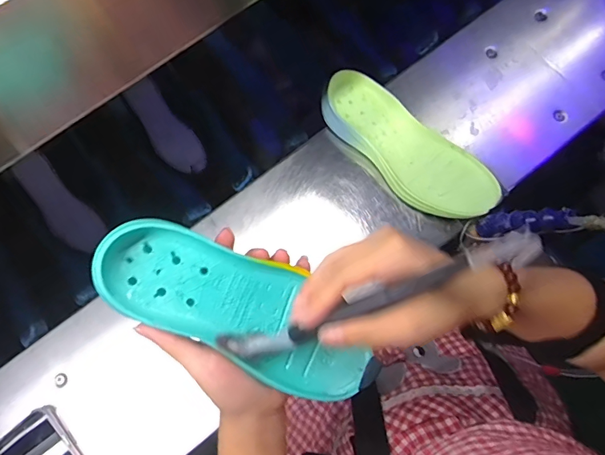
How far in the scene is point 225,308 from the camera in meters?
0.31

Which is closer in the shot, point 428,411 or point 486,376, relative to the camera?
point 428,411

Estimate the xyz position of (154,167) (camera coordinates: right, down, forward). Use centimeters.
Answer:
(-23.0, -9.3, 67.0)

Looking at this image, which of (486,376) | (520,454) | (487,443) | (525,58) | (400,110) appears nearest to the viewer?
(520,454)

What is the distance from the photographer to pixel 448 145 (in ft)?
2.00

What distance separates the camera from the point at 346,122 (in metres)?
0.60

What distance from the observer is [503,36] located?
2.273ft

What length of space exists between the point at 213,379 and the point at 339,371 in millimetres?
91

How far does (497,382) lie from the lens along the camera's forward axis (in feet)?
1.49

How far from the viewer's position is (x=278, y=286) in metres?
0.32

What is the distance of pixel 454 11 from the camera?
2.427 feet

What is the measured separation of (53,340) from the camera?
572 mm

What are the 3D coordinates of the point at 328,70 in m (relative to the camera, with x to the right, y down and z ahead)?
(0.047, -0.282, 0.775)

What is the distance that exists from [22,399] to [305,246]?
0.42 m

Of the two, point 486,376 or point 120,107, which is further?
point 120,107

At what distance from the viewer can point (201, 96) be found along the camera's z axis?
70.3cm

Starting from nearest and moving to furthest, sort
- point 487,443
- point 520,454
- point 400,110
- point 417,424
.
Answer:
1. point 520,454
2. point 487,443
3. point 417,424
4. point 400,110

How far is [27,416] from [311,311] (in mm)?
483

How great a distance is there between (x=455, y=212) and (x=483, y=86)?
21.8 centimetres

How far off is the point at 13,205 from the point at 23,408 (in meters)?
0.28

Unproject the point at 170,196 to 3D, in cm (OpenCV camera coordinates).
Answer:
(-20.5, -4.8, 66.9)

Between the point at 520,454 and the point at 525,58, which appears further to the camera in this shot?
the point at 525,58

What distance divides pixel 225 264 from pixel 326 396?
0.12 m
